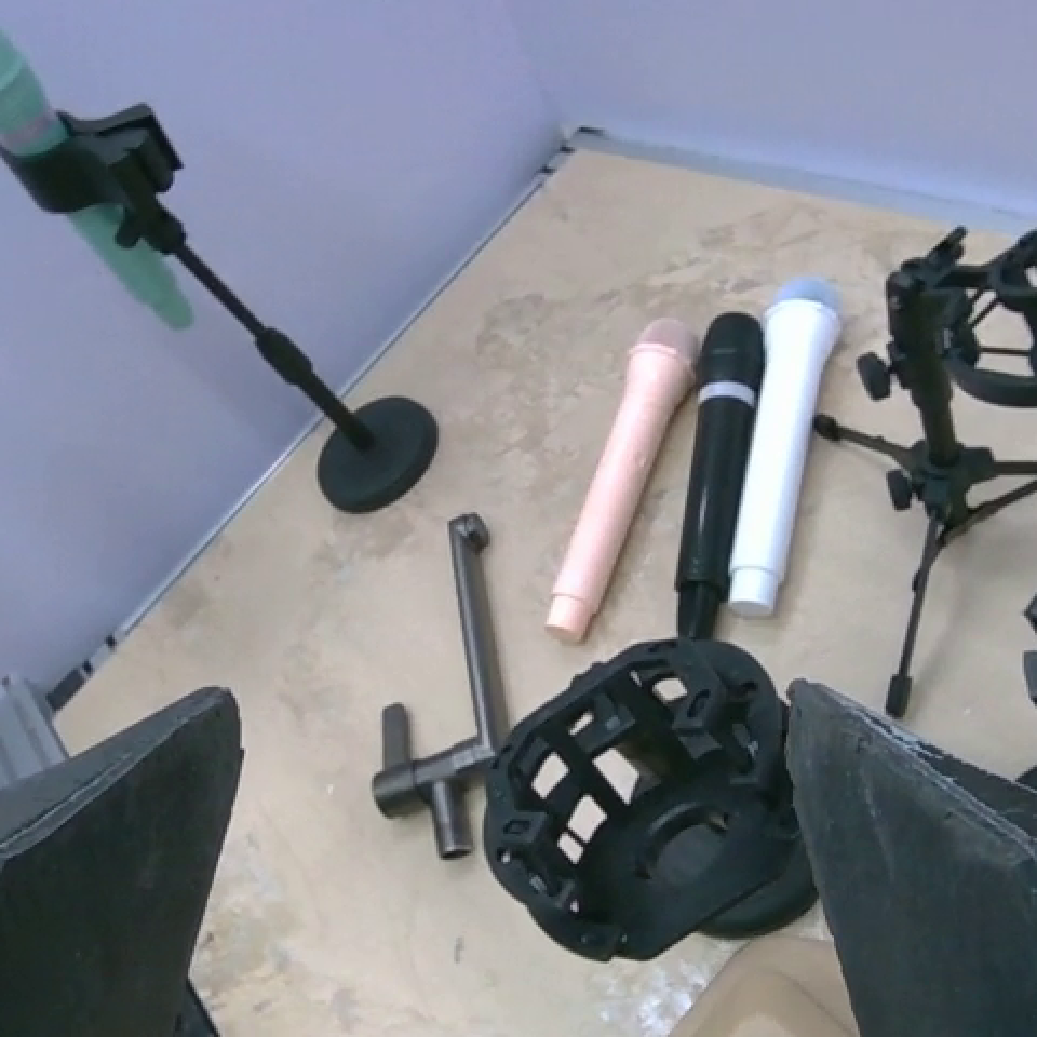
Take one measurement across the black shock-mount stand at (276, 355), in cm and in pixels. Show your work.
Physical size: about 33.4 cm
Edge pixels: (63, 122), (403, 493)
Size in pixels = sqrt((403 - 63)^2 + (493 - 122)^2) = 503 px
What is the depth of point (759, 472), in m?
0.562
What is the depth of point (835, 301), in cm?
60.7
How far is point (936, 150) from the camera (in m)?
0.637
